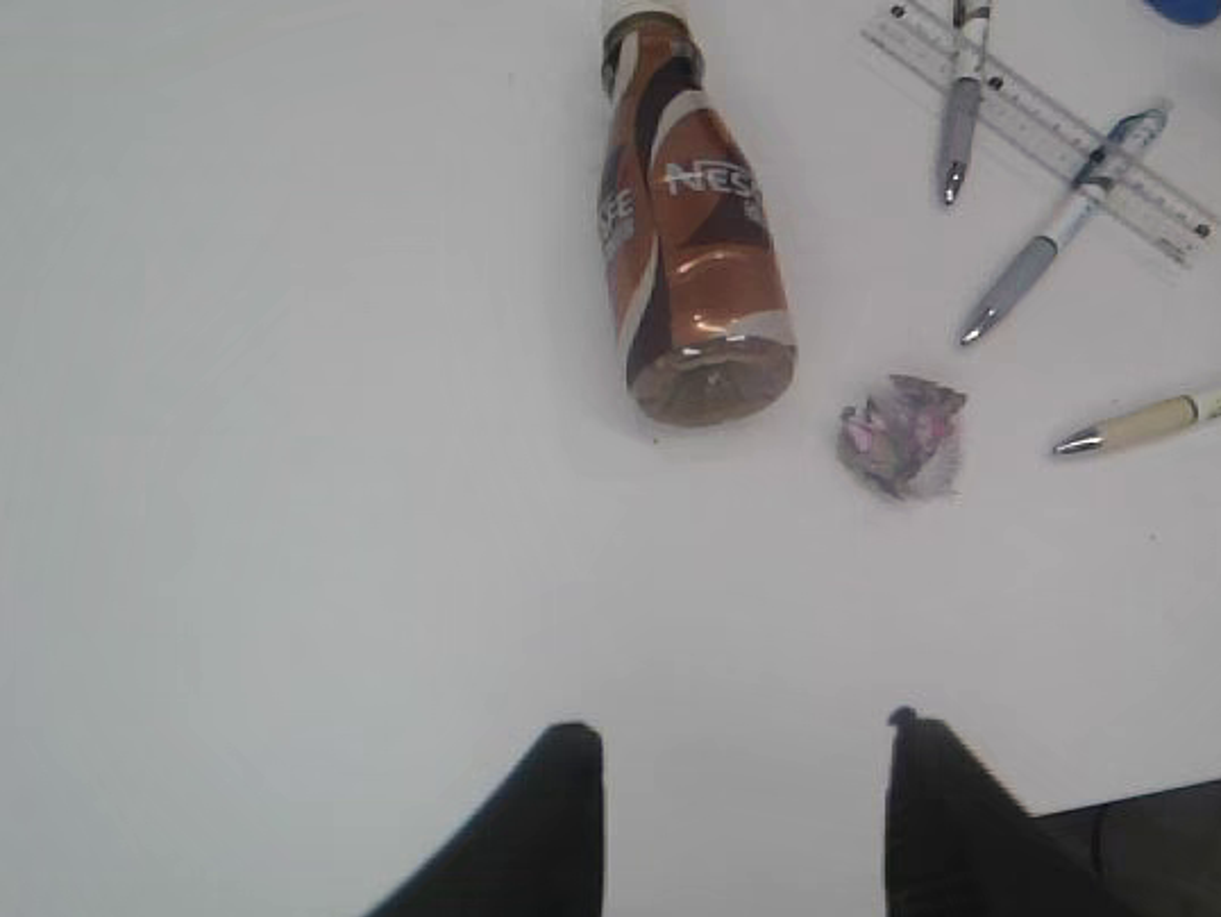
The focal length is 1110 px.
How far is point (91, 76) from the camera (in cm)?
41.2
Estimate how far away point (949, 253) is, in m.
0.428
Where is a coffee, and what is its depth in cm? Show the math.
Location: (686, 253)
Endpoints: (597, 229), (762, 194)
Span in the image = √((762 - 597)² + (229 - 194)²) = 169 px
Physical span ≈ 5.6 cm
Depth = focal length × physical span / span in the image = 1110 × 5.6 / 169 = 36.8 cm
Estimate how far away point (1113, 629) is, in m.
0.385
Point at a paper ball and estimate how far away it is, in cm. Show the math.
Location: (906, 434)
Endpoints: (895, 497), (905, 374)
Span in the image = √((905 - 895)² + (497 - 374)²) = 123 px
Physical span ≈ 4.4 cm
Depth = focal length × physical span / span in the image = 1110 × 4.4 / 123 = 39.7 cm
